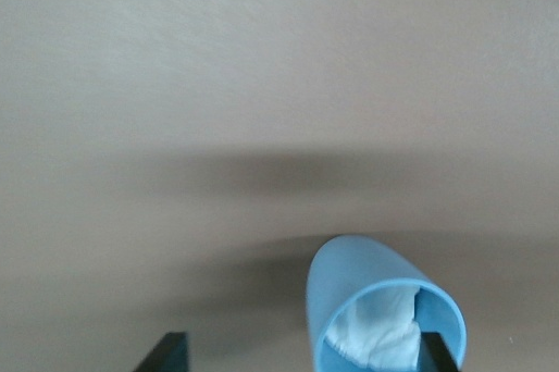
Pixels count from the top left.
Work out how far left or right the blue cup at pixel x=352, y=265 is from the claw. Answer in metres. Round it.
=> Roughly 0.02m right for the blue cup at pixel x=352, y=265.
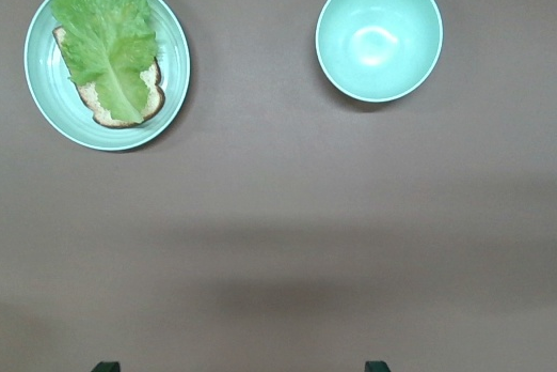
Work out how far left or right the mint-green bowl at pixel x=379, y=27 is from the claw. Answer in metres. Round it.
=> Roughly 0.14m right for the mint-green bowl at pixel x=379, y=27.
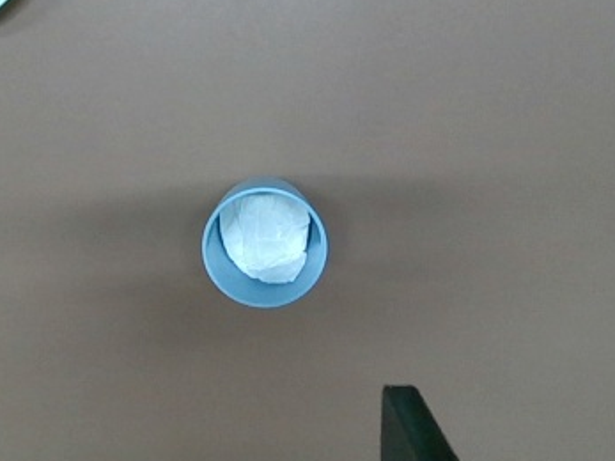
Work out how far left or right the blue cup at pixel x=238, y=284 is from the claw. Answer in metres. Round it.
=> Roughly 0.02m right for the blue cup at pixel x=238, y=284.
